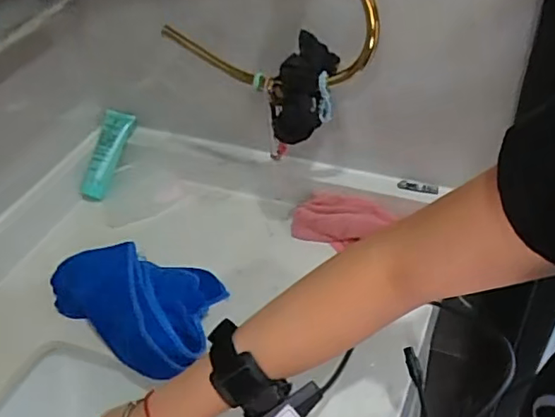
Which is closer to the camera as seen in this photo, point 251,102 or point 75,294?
point 75,294

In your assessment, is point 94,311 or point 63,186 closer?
point 94,311

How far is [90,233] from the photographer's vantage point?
2.395 feet

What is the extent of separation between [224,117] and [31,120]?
0.236 metres

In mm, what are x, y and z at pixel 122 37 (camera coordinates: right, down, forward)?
(-172, -191, 694)

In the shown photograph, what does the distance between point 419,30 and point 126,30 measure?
1.089 ft

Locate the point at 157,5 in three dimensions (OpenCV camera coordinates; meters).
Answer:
(-0.123, -0.212, 0.647)

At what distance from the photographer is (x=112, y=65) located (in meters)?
0.728

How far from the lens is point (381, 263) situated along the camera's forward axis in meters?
0.375

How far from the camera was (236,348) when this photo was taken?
415mm

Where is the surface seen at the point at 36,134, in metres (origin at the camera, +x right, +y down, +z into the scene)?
(-0.302, -0.089, 0.776)

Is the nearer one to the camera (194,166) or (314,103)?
(314,103)

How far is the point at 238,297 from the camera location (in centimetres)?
63.3

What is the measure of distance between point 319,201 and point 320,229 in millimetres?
38

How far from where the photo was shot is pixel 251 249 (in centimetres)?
69.1

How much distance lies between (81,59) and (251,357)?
0.473 m

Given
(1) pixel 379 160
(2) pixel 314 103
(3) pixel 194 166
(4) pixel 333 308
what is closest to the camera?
(4) pixel 333 308

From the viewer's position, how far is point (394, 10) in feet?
1.810

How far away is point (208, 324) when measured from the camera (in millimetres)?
629

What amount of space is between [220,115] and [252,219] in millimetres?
143

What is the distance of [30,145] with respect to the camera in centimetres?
78.2

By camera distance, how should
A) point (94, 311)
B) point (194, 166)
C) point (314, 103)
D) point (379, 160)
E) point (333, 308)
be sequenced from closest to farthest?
point (333, 308)
point (314, 103)
point (94, 311)
point (379, 160)
point (194, 166)

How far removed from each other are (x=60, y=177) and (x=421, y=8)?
0.496 meters
